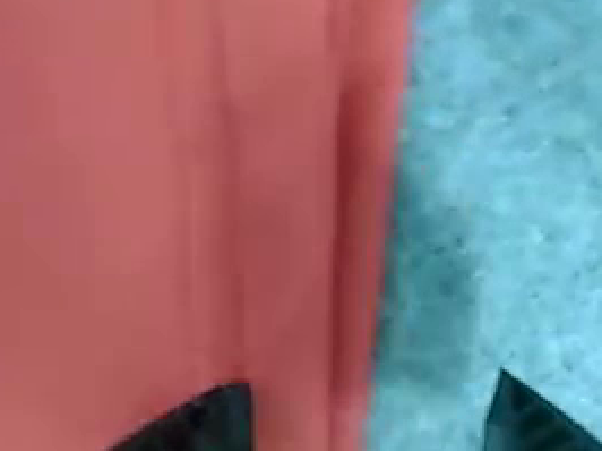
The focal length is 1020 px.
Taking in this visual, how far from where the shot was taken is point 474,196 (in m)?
0.13

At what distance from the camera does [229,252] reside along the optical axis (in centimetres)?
13.0

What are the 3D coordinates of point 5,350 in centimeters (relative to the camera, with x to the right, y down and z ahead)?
(-3.9, 1.6, 13.4)

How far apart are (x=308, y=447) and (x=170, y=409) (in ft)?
0.07

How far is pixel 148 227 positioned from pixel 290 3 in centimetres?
3.3

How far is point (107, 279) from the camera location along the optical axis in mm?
132

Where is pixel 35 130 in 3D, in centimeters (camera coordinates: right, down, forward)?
(-3.2, -1.2, 12.5)

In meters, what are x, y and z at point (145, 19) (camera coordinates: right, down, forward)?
(-0.018, -0.024, 0.120)

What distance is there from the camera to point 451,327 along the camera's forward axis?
5.28 inches

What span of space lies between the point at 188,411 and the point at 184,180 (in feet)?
0.09

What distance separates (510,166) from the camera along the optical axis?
125 mm

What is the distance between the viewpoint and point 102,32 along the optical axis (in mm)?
121

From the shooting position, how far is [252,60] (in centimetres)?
12.7

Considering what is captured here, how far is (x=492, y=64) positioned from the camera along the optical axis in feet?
0.40

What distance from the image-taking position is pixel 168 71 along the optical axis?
12.3cm

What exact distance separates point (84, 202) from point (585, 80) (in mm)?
63
